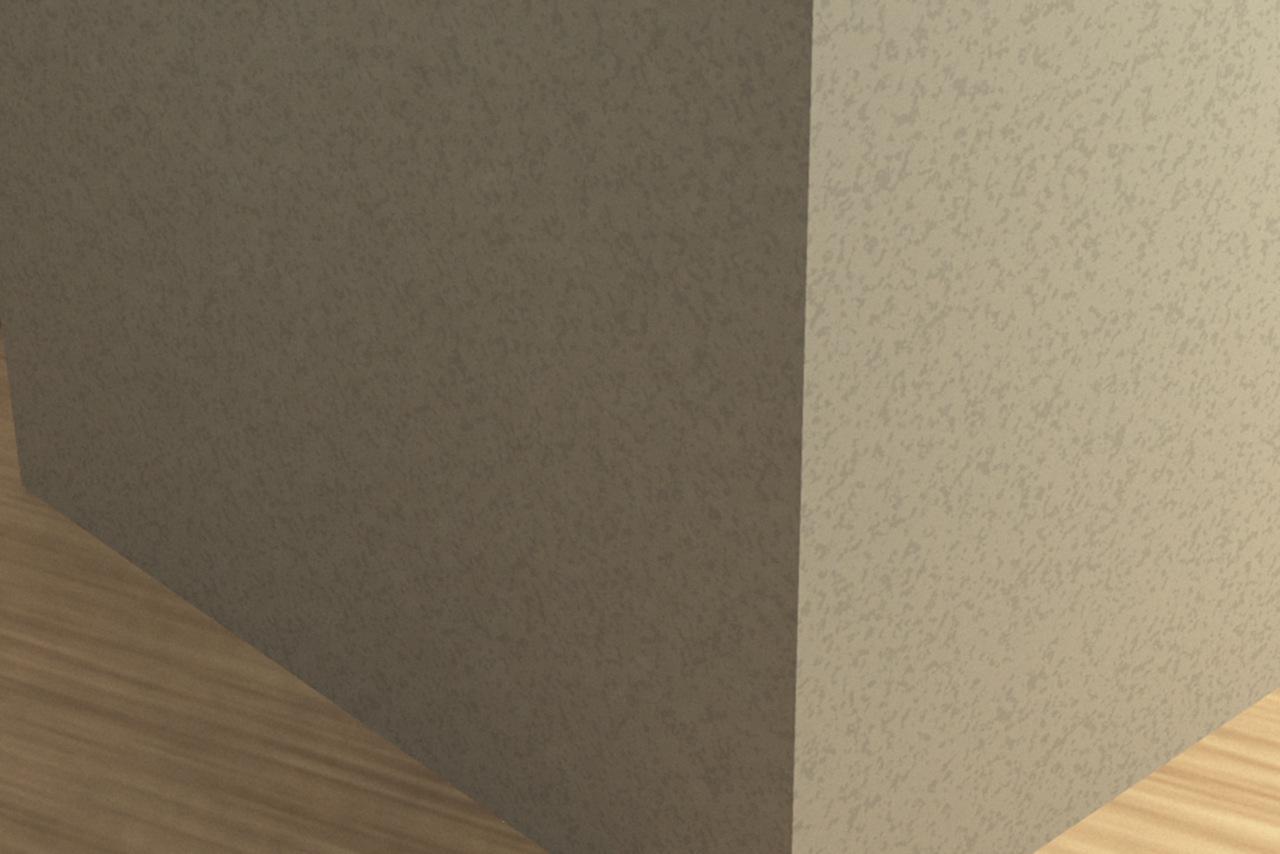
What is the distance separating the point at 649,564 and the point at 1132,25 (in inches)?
5.20

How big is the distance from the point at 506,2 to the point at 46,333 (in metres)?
0.216

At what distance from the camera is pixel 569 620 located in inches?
24.73

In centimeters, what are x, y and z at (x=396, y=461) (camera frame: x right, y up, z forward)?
(-4.9, -0.7, 65.3)

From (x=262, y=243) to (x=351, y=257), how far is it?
0.031 meters

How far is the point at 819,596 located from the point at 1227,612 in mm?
142

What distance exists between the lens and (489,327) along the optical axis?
2.004 feet

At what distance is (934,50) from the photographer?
1.762 ft

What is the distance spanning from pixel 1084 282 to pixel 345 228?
0.478 ft

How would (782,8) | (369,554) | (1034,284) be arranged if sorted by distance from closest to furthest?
(782,8) < (1034,284) < (369,554)

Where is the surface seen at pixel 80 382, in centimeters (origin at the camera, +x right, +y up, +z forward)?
(-12.8, 1.0, 74.2)

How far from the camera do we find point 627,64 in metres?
0.551

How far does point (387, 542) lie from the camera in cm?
66.8

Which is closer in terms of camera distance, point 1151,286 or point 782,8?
point 782,8

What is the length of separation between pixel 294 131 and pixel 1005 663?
174 mm

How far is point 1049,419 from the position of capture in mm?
606

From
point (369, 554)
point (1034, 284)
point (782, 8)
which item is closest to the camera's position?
point (782, 8)

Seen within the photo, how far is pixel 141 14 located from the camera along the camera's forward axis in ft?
2.171

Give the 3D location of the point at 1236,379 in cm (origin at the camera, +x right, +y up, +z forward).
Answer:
(11.9, 1.0, 64.8)

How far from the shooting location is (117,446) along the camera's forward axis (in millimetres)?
740

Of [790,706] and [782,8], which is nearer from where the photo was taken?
[782,8]

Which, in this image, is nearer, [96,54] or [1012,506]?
[1012,506]

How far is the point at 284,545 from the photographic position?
700 mm
